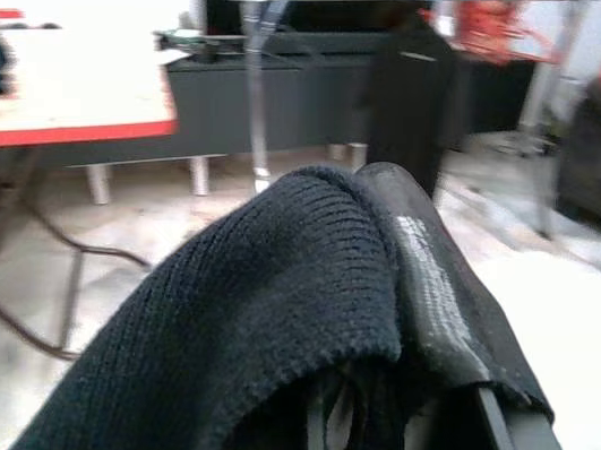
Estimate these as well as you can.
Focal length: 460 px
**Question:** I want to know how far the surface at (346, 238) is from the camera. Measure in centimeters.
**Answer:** 6.1 cm

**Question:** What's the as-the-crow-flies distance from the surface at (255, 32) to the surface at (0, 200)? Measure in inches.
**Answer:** 27.1 in

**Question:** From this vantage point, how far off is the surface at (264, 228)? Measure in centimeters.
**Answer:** 6.3 cm

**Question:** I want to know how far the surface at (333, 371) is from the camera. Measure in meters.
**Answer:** 0.063 m

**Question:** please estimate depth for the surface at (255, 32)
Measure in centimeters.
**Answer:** 110.4 cm

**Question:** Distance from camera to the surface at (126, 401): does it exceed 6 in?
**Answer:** Nope

